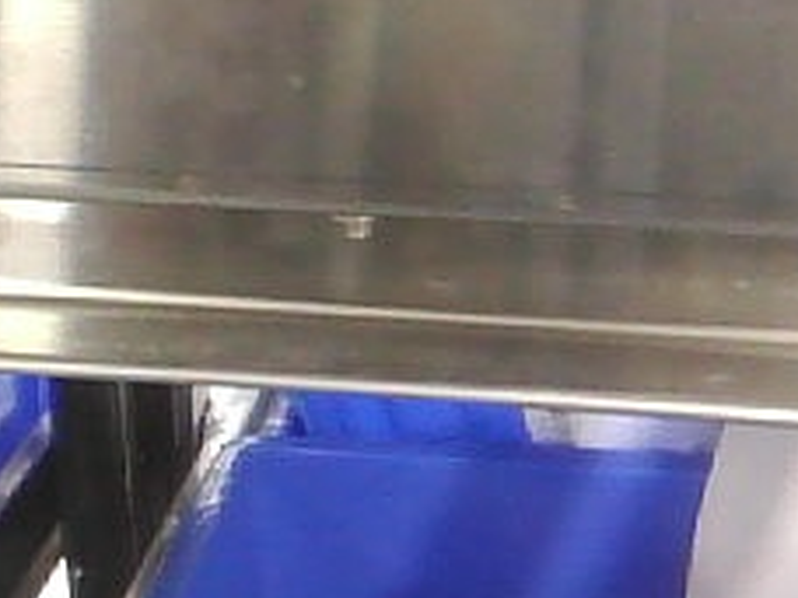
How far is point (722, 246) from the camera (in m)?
0.29
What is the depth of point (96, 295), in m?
0.31
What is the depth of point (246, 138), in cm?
26.7
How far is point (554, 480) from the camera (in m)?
0.87
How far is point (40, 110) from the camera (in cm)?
27.0
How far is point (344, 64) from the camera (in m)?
0.26
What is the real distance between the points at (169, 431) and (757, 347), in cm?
103.3
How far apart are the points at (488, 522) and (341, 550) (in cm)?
8.0
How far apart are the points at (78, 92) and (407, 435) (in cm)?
67.4
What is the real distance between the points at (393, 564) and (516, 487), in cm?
7.8
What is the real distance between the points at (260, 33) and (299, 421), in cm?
69.5
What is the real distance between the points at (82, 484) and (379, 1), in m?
1.09
